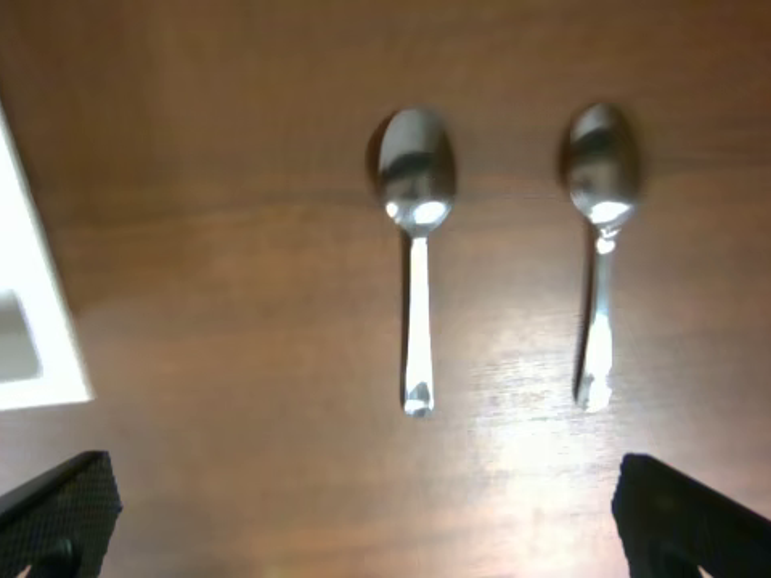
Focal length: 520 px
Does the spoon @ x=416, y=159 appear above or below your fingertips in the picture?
above

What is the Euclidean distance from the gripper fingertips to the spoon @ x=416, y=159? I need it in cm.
approximately 20.5 cm

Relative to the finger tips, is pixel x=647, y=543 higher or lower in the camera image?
lower

